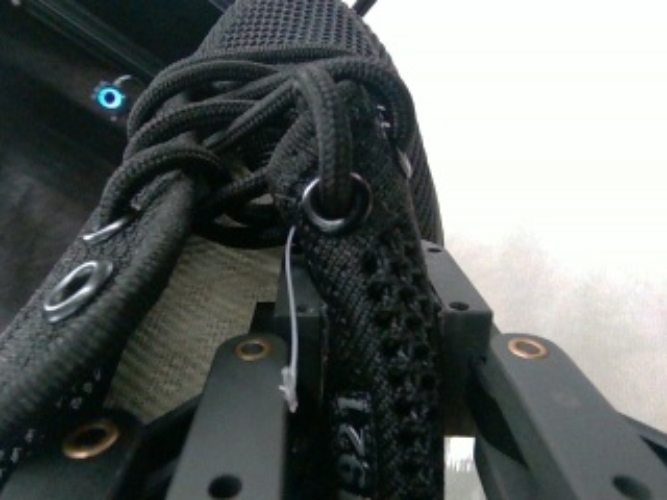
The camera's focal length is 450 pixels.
Tell me how far into the scene the spot at (x=397, y=355) sits, measured from the camera.
About 0.074 m
Please tell me the depth of the spot at (x=599, y=348) as seen from the camera.
About 0.337 m
So how far is the spot at (x=167, y=121) from the spot at (x=171, y=153)?
About 0.008 m
What depth does the camera see the spot at (x=209, y=217) at?
About 0.095 m
What depth would a depth sensor at the camera report for the spot at (x=186, y=142)?
About 0.089 m
